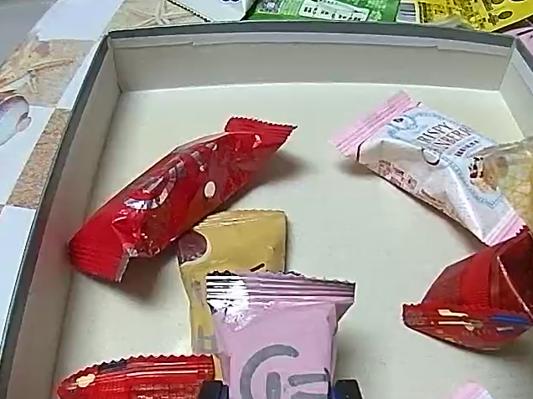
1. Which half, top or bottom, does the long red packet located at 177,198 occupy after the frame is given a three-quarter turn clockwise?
Bottom
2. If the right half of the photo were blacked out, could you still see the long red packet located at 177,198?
Yes
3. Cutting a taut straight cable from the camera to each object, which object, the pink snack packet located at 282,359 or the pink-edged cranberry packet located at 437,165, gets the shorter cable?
The pink snack packet
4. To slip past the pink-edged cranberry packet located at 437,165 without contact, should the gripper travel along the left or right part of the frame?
Left
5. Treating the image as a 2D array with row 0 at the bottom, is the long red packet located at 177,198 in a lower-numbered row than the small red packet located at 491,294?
No
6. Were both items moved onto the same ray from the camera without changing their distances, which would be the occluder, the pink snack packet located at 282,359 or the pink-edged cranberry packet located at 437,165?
The pink snack packet
